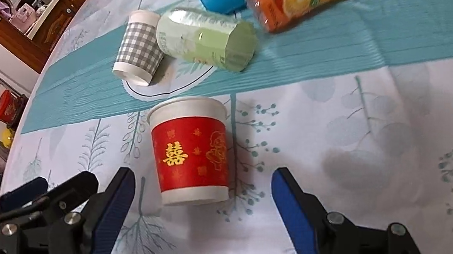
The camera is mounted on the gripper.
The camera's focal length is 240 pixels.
In the image, should the green can move up or down to reach the red paper cup?
(A) down
(B) up
-> A
If the gripper fingers can only open to 8 centimetres, is the red paper cup narrow enough to fit between them?
(A) No
(B) Yes
-> B
